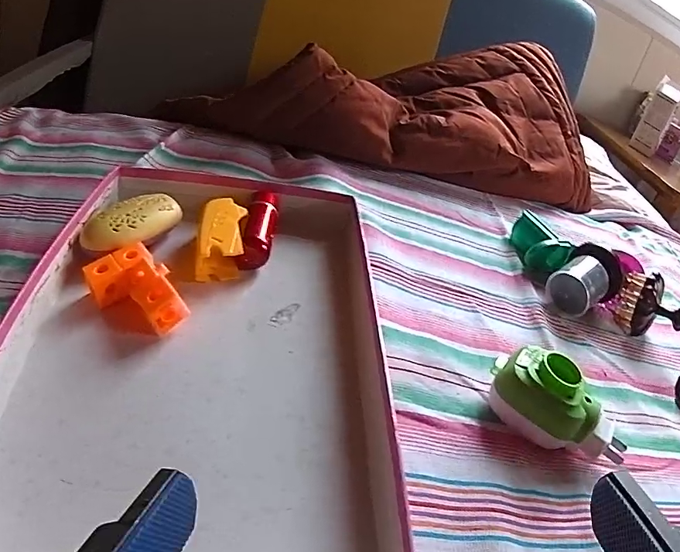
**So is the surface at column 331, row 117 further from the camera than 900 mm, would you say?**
no

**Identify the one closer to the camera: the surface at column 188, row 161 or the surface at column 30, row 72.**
surface at column 188, row 161

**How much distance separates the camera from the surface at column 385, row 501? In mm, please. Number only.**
177

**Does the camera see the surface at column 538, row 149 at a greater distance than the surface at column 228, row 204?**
yes

